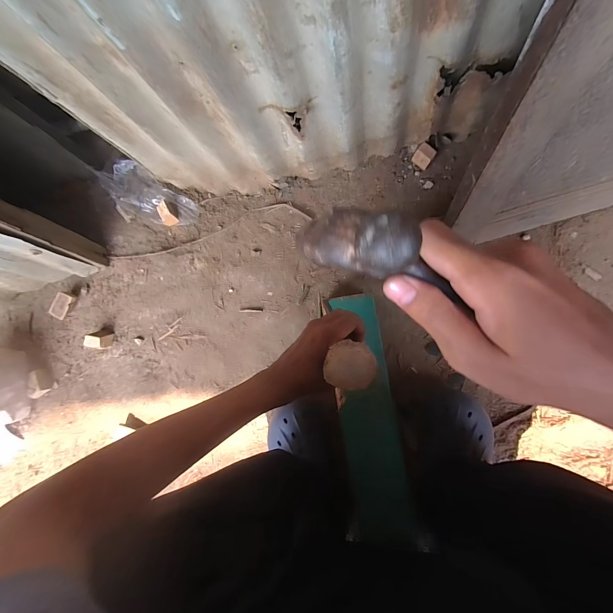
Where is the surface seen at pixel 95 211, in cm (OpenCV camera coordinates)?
(-51.1, -22.8, 72.5)

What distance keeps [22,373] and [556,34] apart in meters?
0.949

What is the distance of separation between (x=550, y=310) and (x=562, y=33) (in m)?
0.237

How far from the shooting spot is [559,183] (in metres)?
0.468

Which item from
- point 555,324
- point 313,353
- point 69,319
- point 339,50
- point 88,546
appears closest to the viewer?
point 555,324

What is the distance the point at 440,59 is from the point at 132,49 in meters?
0.390

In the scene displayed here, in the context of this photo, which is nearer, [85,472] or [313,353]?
[85,472]

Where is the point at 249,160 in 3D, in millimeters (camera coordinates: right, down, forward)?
(-108, -274, 566)

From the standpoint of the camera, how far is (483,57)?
0.440 m

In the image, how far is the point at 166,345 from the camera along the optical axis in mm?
641

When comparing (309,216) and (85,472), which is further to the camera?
(309,216)

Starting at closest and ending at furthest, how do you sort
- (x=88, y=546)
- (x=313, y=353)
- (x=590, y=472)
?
(x=88, y=546)
(x=313, y=353)
(x=590, y=472)

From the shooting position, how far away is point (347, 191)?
627mm

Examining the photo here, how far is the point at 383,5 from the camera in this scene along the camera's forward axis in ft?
1.099

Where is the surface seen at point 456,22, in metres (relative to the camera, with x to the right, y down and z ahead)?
(0.180, -0.342, 0.366)

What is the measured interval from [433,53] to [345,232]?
0.299 meters

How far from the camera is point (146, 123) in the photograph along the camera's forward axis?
0.459 m

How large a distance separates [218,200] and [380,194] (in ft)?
1.160

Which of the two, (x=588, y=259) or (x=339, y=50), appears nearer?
(x=339, y=50)

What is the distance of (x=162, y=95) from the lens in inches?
15.81

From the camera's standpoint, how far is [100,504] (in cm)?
24.0

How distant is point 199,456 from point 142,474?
1.95 inches

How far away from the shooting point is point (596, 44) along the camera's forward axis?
0.796 feet
